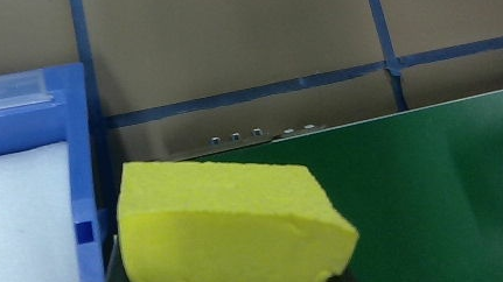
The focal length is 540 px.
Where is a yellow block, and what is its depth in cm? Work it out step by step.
Pixel: (235, 245)
Edge pixels: (123, 256), (350, 256)
Size in pixels = 350 - 123 = 227 px
True size ≈ 5.1 cm
Distance = focal length * true size / size in pixels = 540 * 5.1 / 227 = 12.1 cm
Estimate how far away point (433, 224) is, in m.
0.350
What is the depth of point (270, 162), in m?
0.349
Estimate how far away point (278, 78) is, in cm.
43.6
